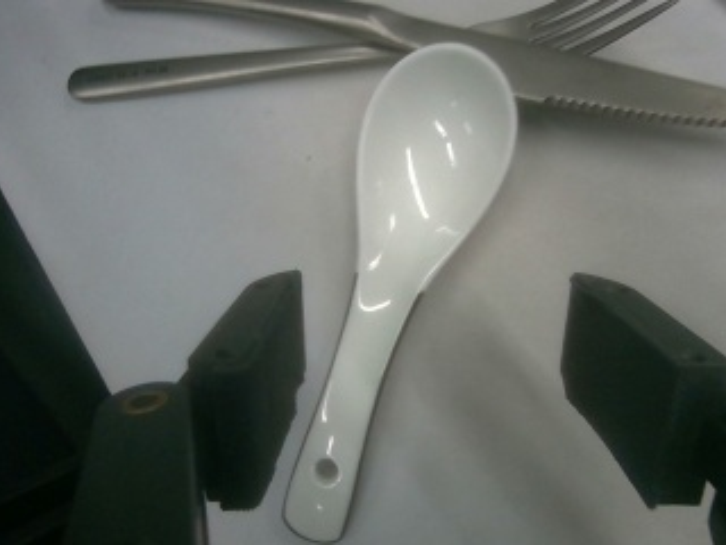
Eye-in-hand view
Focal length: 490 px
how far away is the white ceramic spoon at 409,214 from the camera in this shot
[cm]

The white ceramic spoon at 409,214 sits about 13.7 cm away.

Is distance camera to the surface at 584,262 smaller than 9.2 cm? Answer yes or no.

no

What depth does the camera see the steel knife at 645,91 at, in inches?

The camera is 5.1 in from the steel knife at 645,91.

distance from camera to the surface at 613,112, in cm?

13.0 cm from the camera.

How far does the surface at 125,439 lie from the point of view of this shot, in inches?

The camera is 2.4 in from the surface at 125,439.

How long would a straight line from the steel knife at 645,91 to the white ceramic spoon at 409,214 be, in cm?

That's roughly 7.2 cm.

